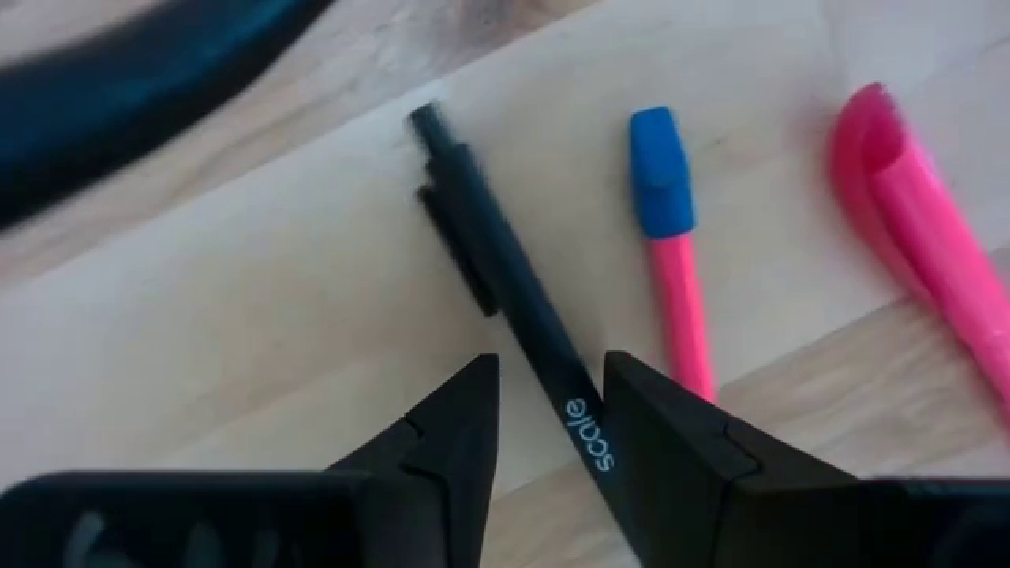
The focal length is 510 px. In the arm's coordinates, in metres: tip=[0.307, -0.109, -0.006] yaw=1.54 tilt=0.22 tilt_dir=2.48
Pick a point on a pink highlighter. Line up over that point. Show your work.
Pink highlighter: pixel (927, 213)
Spot straight below the gripper: (555, 378)
Error right in the image ≈ 0.078 m
Error up in the image ≈ 0.034 m
Image right, in the arm's axes = (cos(yaw), sin(yaw)) = (cos(1.54), sin(1.54)) = (0.031, 1.000)
Image up, in the arm's axes = (-sin(yaw), cos(yaw)) = (-1.000, 0.031)
Move = error right · image right + error up · image up = 0.078 · (0.031, 1.000) + 0.034 · (-1.000, 0.031) = (-0.032, 0.079) m
Goal = tip + move = (0.307, -0.109) + (-0.032, 0.079) = (0.275, -0.030) m
Length of the move = √((-0.032)² + 0.079²) = 0.085 m
Already lined up (within 0.02 m)? 0.085 ≥ 0.02, so no
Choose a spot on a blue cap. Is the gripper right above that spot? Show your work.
Blue cap: pixel (663, 182)
Spot straight below the gripper: (555, 378)
Error right in the image ≈ 0.021 m
Error up in the image ≈ 0.041 m
Image right, in the arm's axes = (cos(yaw), sin(yaw)) = (cos(1.54), sin(1.54)) = (0.031, 1.000)
Image up, in the arm's axes = (-sin(yaw), cos(yaw)) = (-1.000, 0.031)
Move = error right · image right + error up · image up = 0.021 · (0.031, 1.000) + 0.041 · (-1.000, 0.031) = (-0.040, 0.022) m
Goal = tip + move = (0.307, -0.109) + (-0.040, 0.022) = (0.267, -0.087) m
Length of the move = √((-0.040)² + 0.022²) = 0.046 m
Lined up (within 0.02 m)? 0.046 ≥ 0.02, so no
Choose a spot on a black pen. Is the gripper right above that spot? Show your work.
Black pen: pixel (508, 310)
Spot straight below the gripper: (555, 378)
Error right in the image ≈ -0.009 m
Error up in the image ≈ 0.015 m
Image right, in the arm's axes = (cos(yaw), sin(yaw)) = (cos(1.54), sin(1.54)) = (0.031, 1.000)
Image up, in the arm's axes = (-sin(yaw), cos(yaw)) = (-1.000, 0.031)
Move = error right · image right + error up · image up = -0.009 · (0.031, 1.000) + 0.015 · (-1.000, 0.031) = (-0.015, -0.009) m
Goal = tip + move = (0.307, -0.109) + (-0.015, -0.009) = (0.292, -0.118) m
Length of the move = √((-0.015)² + (-0.009)²) = 0.017 m
Lined up (within 0.02 m)? 0.017 < 0.02, so yes
